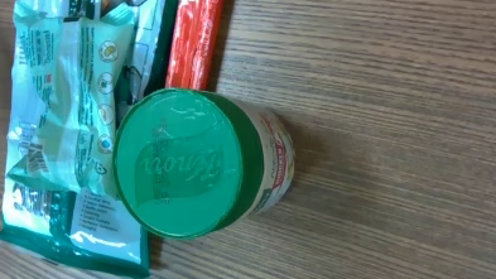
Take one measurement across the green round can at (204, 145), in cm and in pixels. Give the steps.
Real size ≈ 6.0 cm
Endpoints: (196, 236), (210, 94)
Size in pixels = √((210 - 196)² + (236 - 94)²) = 143 px
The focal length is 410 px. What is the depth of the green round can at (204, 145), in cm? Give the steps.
Depth = focal length · real size / size in pixels = 410 · 6.0 / 143 = 17.2 cm
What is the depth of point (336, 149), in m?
0.230
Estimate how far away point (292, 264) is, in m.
0.248
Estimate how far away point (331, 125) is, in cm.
22.9
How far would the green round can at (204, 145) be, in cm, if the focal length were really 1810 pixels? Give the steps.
Depth = focal length · real size / size in pixels = 1810 · 6.0 / 143 = 75.9 cm
